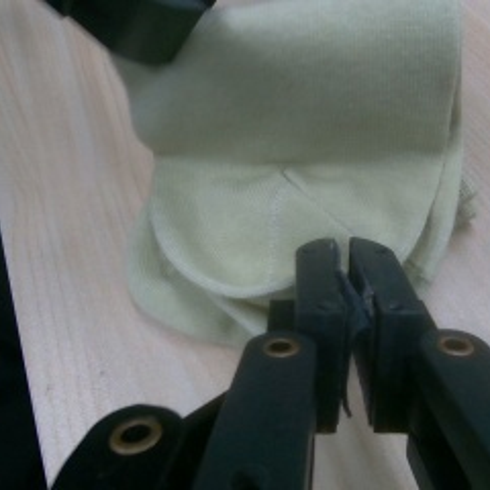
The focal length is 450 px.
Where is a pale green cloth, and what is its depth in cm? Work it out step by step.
Pixel: (295, 117)
Opposite edges: (153, 178), (461, 158)
Size in pixels = sqrt((461 - 153)^2 + (178 - 158)^2) = 309 px
Physical size: about 7.7 cm
Depth = focal length * physical size / size in pixels = 450 * 7.7 / 309 = 11.2 cm
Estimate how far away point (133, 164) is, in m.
0.160
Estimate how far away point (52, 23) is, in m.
0.205
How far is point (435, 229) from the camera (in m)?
0.102
